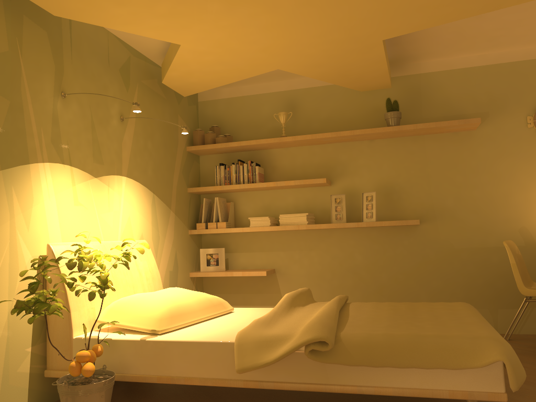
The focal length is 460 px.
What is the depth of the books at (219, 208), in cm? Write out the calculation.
Edges: (218, 197), (219, 221)
Actual span ≈ 23.4 cm
Span in the image = √((219 − 218)² + (221 − 197)²) = 24 px
Depth = focal length × actual span / span in the image = 460 × 23.4 / 24 = 448.5 cm
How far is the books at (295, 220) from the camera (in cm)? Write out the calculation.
Edges: (279, 220), (315, 219)
Actual span ≈ 33.0 cm
Span in the image = √((315 − 279)² + (220 − 219)²) = 36 px
Depth = focal length × actual span / span in the image = 460 × 33.0 / 36 = 421.7 cm
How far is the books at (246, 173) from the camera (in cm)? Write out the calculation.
Edges: (245, 163), (246, 183)
Actual span ≈ 19.4 cm
Span in the image = √((246 − 245)² + (183 − 163)²) = 20 px
Depth = focal length × actual span / span in the image = 460 × 19.4 / 20 = 446.2 cm
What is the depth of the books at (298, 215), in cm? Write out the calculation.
Edges: (279, 215), (313, 215)
Actual span ≈ 31.7 cm
Span in the image = 313 − 279 = 34 px
Depth = focal length × actual span / span in the image = 460 × 31.7 / 34 = 428.9 cm
